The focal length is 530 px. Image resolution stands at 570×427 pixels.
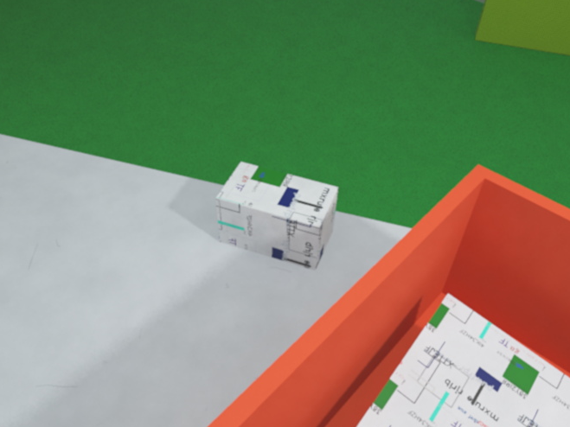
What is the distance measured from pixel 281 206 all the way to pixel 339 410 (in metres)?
0.216

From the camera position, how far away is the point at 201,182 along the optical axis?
0.708 metres

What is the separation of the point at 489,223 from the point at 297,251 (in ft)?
0.683

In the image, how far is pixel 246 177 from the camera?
23.87 inches

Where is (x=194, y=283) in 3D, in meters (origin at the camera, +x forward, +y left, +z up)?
(0.588, 0.101, -0.078)

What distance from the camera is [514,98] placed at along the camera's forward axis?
2.040 m

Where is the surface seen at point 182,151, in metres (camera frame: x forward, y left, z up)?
(1.757, 0.338, 0.205)

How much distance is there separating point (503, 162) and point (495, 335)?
4.683ft

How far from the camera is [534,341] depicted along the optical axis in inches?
20.67

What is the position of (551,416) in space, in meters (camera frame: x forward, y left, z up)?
(0.431, -0.219, -0.167)

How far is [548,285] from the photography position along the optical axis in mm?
478

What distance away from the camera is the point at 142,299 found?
572 millimetres

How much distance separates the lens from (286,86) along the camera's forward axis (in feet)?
6.769

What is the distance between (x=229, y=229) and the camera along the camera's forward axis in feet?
2.002

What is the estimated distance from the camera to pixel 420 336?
0.460 m

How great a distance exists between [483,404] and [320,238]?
23.0 cm

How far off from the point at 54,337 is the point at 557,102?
2.042m

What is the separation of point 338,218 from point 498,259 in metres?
0.217
